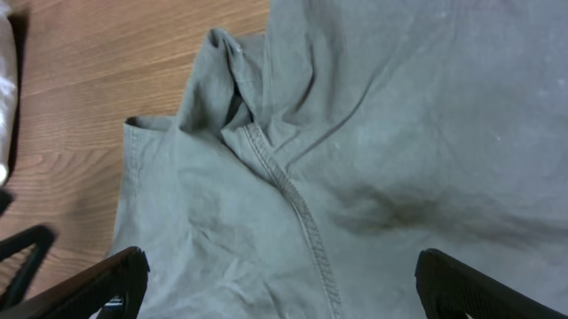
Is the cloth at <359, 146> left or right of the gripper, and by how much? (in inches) 2.4 to the right
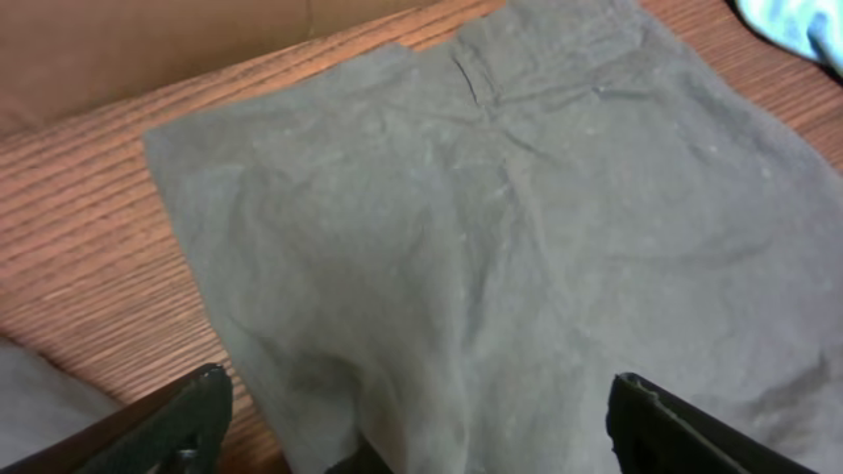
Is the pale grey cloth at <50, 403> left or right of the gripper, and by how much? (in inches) 5.6 to the left
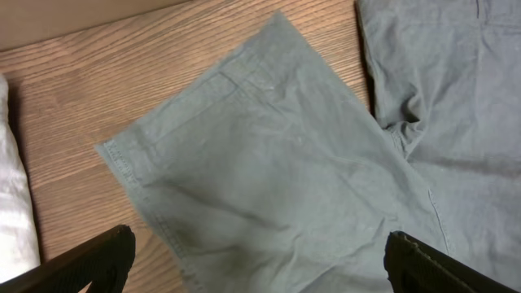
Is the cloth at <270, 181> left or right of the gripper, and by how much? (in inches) 0.4 to the right
